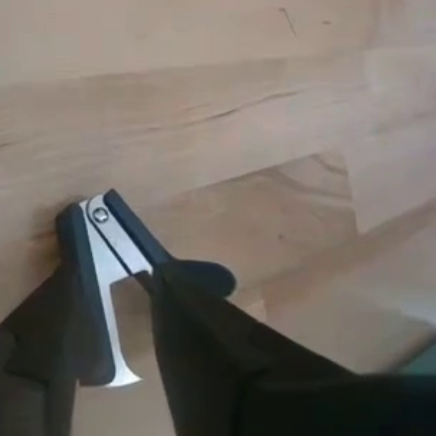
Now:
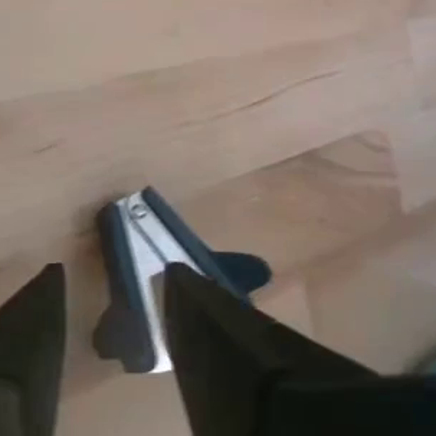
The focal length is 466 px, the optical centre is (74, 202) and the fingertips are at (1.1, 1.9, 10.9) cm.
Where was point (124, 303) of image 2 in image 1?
[82, 311]
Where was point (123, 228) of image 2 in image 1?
[85, 231]
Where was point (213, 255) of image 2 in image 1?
[177, 263]
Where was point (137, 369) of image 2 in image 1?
[94, 381]
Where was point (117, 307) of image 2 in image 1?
[76, 315]
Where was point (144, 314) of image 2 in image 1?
[104, 323]
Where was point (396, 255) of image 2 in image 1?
[350, 275]
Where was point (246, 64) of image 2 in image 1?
[213, 75]
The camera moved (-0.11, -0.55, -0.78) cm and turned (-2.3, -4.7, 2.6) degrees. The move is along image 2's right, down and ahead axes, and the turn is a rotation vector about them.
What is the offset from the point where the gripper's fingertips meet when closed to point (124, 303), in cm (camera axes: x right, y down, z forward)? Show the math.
In image 1: (82, 311)
Lens distortion: small, but the shift is too small to rely on once the turn is undone
Estimated depth ≈ 14.4 cm
Right of the camera = (x - centre x) * depth / focal length = (124 - 74) * 14.4 / 466 = 1.5 cm
Down from the camera = (y - centre y) * depth / focal length = (303 - 202) * 14.4 / 466 = 3.1 cm
Offset = (right, down, depth) - fingertips = (1.5, 3.1, 14.4) - (1.1, 1.9, 10.9) = (0.4, 1.2, 3.5) cm
Would closing now pinch that exact spot? no
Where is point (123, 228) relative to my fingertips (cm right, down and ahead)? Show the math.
In image 1: (85, 231)
Lens distortion: small
Without the rotation = (85, 231) rotated by (2.3, 4.7, -2.6) degrees = (124, 211)
Shift in y = 211 - 228 = -17 px
Pixels from centre = 211 - 202 = 9 px
Depth = (focal length * move down - pixels from centre * move ahead) / shift = (466 * (-0.55) - 9 * (-0.78)) / (-17) = (-256.3 - (-7.02)) / (-17) = -249.28 / (-17) = 14.7 cm
Right of the camera = (x - centre x) * depth / focal length = (123 - 74) * 14.7 / 466 = 1.5 cm
Down from the camera = (y - centre y) * depth / focal length = (228 - 202) * 14.7 / 466 = 0.8 cm
Offset = (right, down, depth) - fingertips = (1.5, 0.8, 14.7) - (1.1, 1.9, 10.9) = (0.4, -1.1, 3.8) cm
Would closing now pinch that exact spot? no
